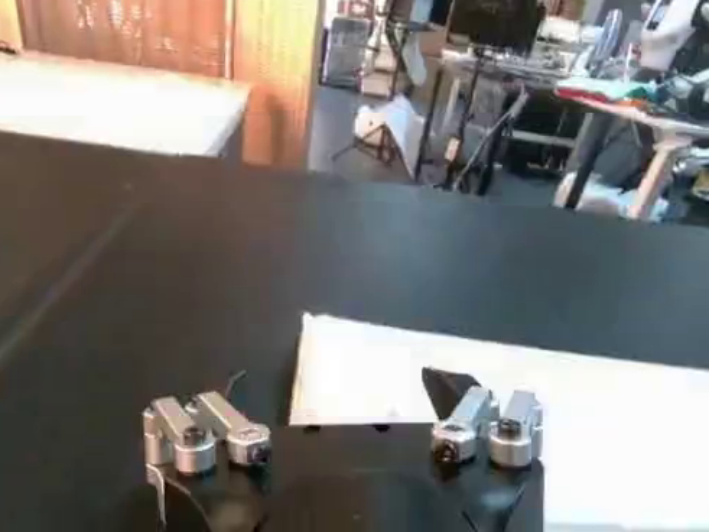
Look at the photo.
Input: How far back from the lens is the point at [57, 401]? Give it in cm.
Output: Roughly 22.6 cm.
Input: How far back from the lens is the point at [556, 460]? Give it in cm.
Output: Roughly 23.1 cm.
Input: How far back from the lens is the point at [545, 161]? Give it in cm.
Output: Roughly 417.8 cm.
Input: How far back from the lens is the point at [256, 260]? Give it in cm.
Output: Roughly 37.9 cm.
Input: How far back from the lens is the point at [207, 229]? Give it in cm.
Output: Roughly 41.2 cm.
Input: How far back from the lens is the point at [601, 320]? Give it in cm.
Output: Roughly 38.2 cm.
